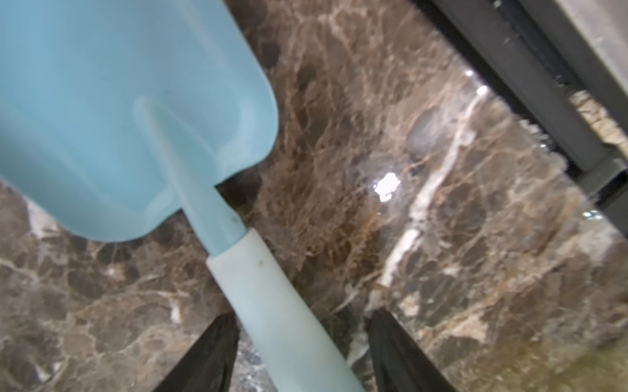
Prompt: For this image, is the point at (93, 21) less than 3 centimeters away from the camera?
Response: No.

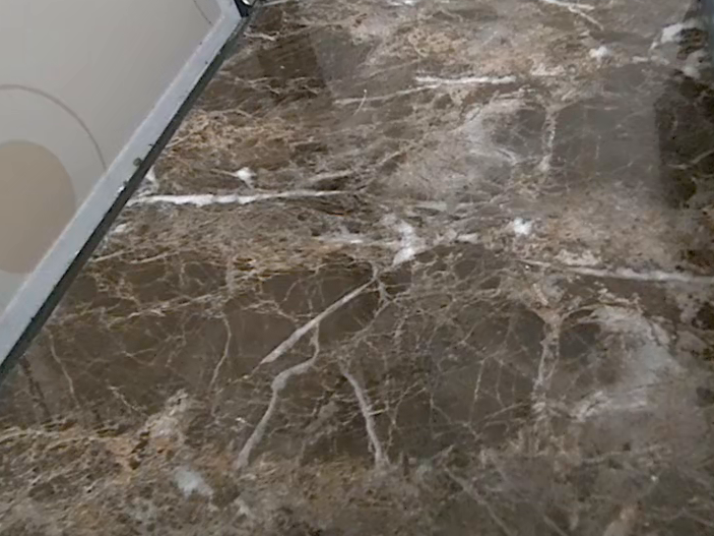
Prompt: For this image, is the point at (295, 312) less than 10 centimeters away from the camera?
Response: No.

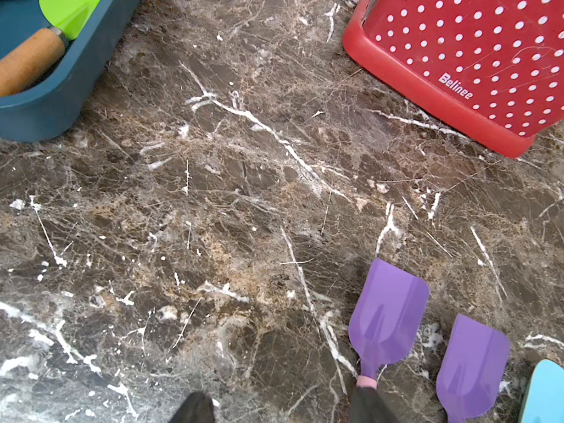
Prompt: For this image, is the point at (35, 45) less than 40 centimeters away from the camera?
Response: Yes.

